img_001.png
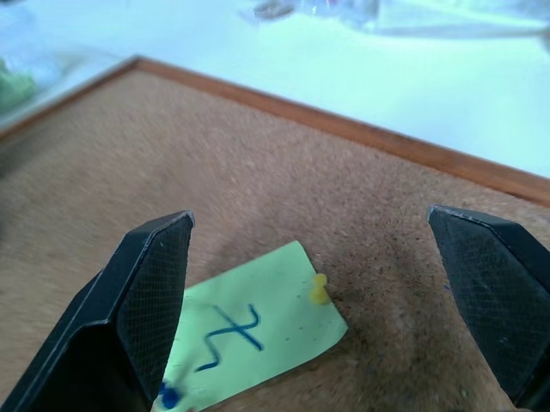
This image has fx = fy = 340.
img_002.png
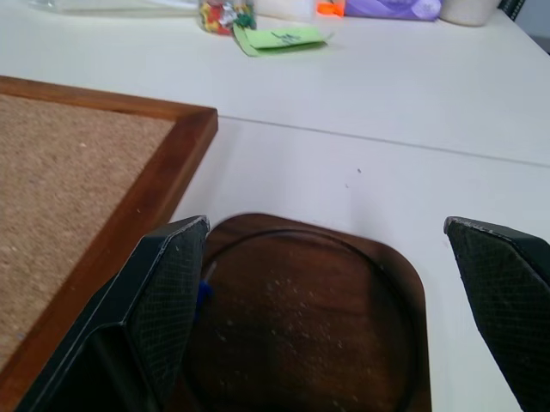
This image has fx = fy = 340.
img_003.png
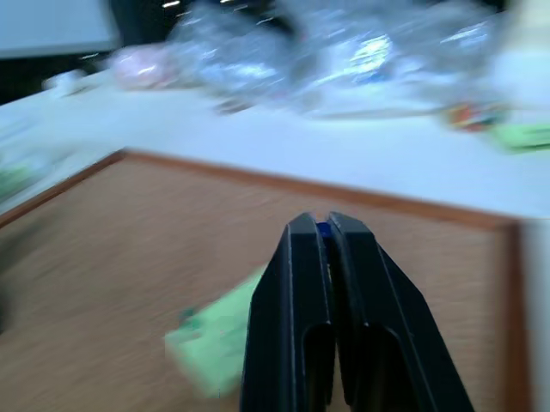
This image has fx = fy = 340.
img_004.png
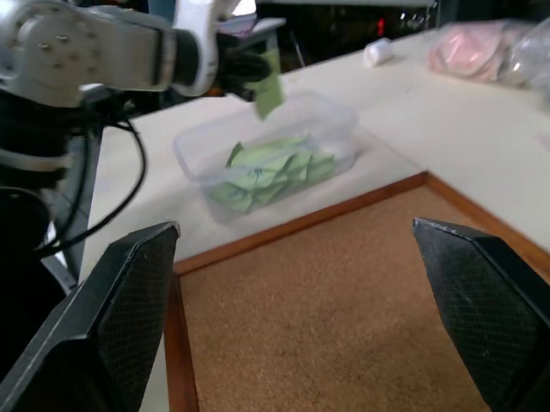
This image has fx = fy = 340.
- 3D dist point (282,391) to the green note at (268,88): 29.5 cm.
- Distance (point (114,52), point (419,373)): 29.6 cm.
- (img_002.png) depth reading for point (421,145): 23.6 cm.
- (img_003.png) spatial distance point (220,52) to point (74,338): 47.2 cm.
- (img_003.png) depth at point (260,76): 50.7 cm.
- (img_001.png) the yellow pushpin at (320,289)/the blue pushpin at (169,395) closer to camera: The blue pushpin.
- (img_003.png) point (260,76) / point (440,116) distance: 25.6 cm.
